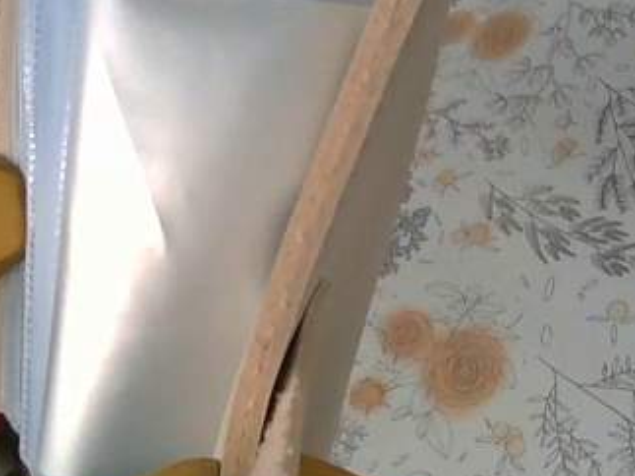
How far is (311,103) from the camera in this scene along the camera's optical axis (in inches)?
4.01

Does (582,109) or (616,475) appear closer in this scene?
(616,475)

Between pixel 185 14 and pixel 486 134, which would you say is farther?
pixel 486 134

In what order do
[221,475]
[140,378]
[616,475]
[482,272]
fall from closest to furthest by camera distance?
1. [221,475]
2. [140,378]
3. [616,475]
4. [482,272]

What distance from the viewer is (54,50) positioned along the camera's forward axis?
129mm

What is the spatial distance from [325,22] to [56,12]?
0.055 metres

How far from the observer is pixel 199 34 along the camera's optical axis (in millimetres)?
107

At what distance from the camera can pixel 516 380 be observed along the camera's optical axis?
1.251 feet

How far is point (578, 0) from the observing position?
0.473 m

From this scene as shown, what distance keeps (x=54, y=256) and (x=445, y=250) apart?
12.96 inches

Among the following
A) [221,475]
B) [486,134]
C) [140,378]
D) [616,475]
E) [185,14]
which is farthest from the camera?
[486,134]

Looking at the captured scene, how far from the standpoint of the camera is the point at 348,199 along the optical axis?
0.259 ft

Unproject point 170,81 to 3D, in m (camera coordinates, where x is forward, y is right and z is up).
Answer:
(0.110, -0.022, 0.023)

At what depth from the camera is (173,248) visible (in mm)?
115

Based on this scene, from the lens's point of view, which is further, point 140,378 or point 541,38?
point 541,38

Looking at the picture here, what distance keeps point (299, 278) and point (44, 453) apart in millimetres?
88

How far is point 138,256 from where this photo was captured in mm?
120

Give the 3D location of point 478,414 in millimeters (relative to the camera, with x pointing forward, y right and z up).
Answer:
(384, 76, -84)

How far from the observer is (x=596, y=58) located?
44.6cm

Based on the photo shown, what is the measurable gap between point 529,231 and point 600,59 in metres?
0.109

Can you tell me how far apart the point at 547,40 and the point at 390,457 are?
0.855ft

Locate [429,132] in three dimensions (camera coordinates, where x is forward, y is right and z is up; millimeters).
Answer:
(495, 69, 66)
